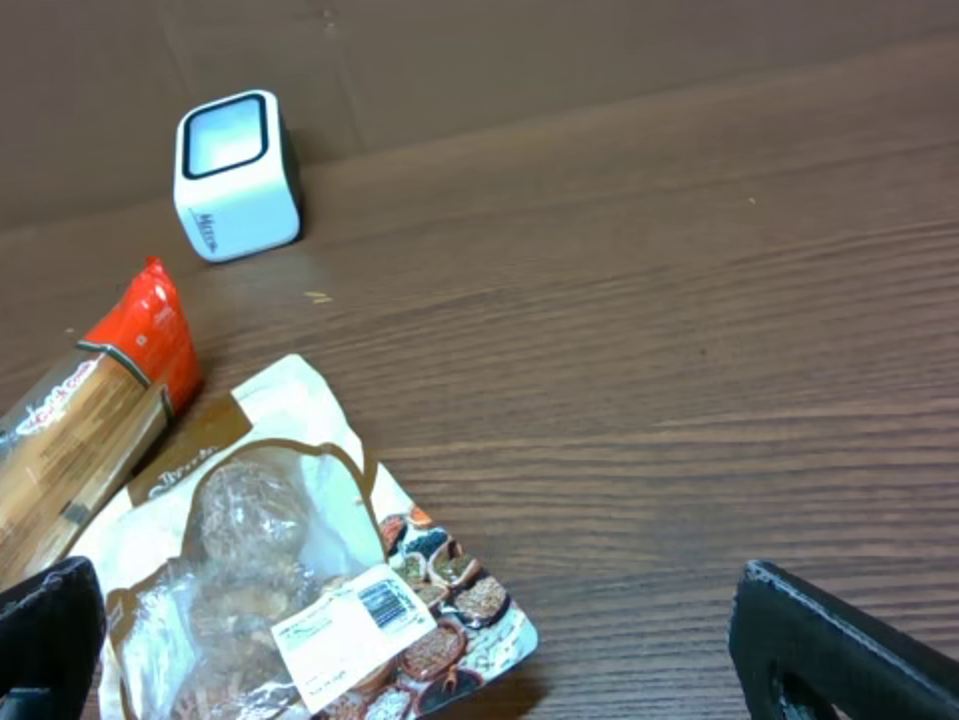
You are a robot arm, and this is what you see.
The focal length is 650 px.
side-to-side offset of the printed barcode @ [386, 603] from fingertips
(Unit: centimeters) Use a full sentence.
The lateral shift required before the jaws line up with the printed barcode @ [386, 603] is 1.0 cm to the left.

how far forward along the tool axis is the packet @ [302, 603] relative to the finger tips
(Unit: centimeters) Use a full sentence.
Along where the gripper points, the separation between its tips and the packet @ [302, 603] is 10.7 cm.

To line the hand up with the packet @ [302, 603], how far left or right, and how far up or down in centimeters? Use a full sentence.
In the plane perpendicular to the gripper's axis, the tool must move to align with the packet @ [302, 603] by 4.1 cm to the left and 11.0 cm down.

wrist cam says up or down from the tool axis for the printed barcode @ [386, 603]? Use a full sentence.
In image space, the end effector points at the printed barcode @ [386, 603] after moving down.

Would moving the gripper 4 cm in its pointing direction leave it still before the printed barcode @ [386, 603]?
yes

